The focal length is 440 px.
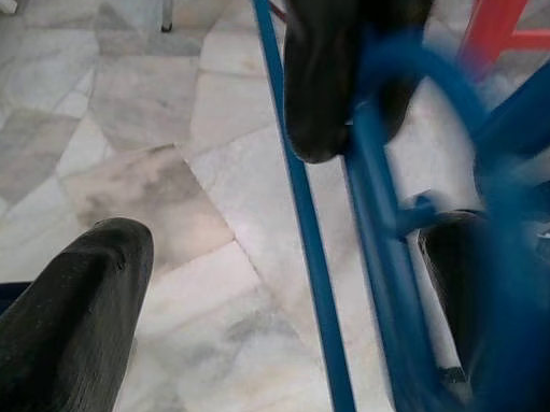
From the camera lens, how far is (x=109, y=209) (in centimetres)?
100.6

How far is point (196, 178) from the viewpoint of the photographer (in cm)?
96.5

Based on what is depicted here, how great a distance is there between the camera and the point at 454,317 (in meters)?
0.08

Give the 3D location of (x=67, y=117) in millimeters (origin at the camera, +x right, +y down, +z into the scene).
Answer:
(-537, -228, 1110)

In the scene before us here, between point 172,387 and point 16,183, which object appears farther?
point 16,183

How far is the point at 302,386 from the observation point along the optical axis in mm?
802

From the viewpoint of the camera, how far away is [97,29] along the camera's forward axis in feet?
3.80

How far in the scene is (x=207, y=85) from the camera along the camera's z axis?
1017 millimetres

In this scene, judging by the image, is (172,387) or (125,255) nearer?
(125,255)

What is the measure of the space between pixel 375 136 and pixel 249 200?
83.1 cm

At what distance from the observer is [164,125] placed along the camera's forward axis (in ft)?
3.35

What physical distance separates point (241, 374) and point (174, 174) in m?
0.45

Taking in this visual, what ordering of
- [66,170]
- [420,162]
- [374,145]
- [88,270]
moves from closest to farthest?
1. [88,270]
2. [374,145]
3. [420,162]
4. [66,170]

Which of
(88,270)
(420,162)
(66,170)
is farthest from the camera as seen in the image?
(66,170)

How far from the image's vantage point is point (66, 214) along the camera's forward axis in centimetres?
103.7

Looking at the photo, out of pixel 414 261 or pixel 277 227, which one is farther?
pixel 277 227

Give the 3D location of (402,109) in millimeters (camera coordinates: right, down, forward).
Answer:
(26, -20, 92)

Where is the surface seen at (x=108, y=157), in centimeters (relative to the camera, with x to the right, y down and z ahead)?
(-40.4, -11.7, 104.3)

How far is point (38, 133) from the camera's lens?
112.5 centimetres

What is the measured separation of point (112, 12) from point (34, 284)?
1.28 meters

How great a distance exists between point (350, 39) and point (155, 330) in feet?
2.99

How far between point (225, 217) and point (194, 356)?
0.947 ft
